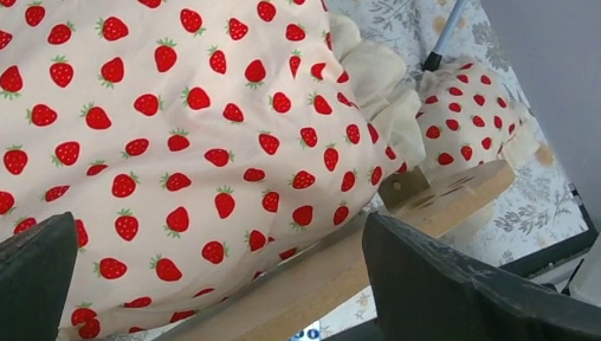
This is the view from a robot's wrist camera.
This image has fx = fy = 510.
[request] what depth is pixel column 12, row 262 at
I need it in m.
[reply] roughly 0.097 m
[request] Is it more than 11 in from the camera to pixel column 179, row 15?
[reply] yes
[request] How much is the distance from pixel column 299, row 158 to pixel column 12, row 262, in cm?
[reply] roughly 28.0 cm
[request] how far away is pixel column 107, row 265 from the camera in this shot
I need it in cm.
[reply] roughly 30.1 cm
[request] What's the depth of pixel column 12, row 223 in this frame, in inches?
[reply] roughly 11.8 in
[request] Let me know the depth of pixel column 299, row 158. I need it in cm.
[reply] roughly 36.9 cm
